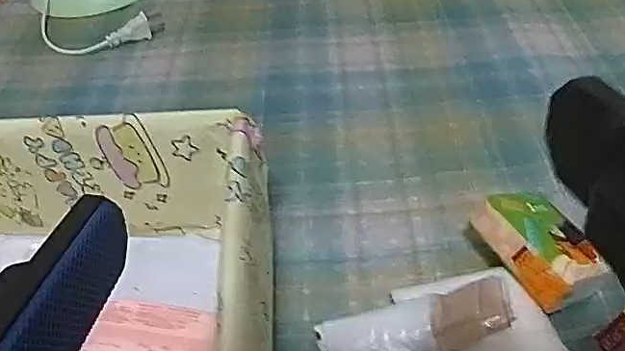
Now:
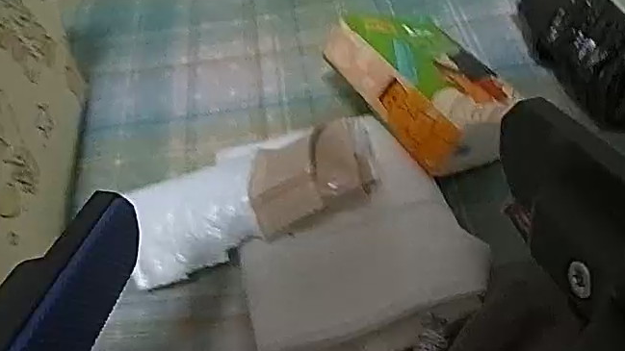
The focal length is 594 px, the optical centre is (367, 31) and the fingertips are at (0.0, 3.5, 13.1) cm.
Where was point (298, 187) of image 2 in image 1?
[470, 323]
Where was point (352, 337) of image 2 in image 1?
out of view
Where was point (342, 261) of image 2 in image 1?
out of view
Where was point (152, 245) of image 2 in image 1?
out of view
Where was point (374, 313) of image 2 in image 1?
out of view
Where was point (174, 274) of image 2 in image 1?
out of view
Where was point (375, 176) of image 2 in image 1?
[514, 315]
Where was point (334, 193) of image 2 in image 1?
[490, 326]
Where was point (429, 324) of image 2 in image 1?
out of view
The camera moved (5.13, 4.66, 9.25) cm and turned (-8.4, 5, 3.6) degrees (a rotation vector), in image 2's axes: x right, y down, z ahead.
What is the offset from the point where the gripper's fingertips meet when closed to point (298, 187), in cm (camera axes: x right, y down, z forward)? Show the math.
In image 1: (470, 323)
Lens distortion: too large to triangulate
Depth by eye ≈ 16.9 cm
Right of the camera = (x − centre x) × depth ÷ focal length = (298 − 367) × 16.9 ÷ 594 = -2.0 cm
Down from the camera = (y − centre y) × depth ÷ focal length = (187 − 31) × 16.9 ÷ 594 = 4.4 cm
Offset = (right, down, depth) − fingertips = (-2.0, 4.4, 16.9) − (0.0, 3.5, 13.1) = (-2.0, 0.9, 3.8) cm
If I closed now, would that point be between the fingertips? no
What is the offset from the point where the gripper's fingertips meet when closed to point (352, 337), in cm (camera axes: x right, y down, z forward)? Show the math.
In image 1: out of view, so can't triangulate
Depth by eye ≈ 15.7 cm
Right of the camera ≈ -0.4 cm
Down from the camera ≈ 8.9 cm
Offset = (right, down, depth) − fingertips = (-0.4, 8.9, 15.7) − (0.0, 3.5, 13.1) = (-0.4, 5.4, 2.6) cm
If I closed now, would that point be between the fingertips? no
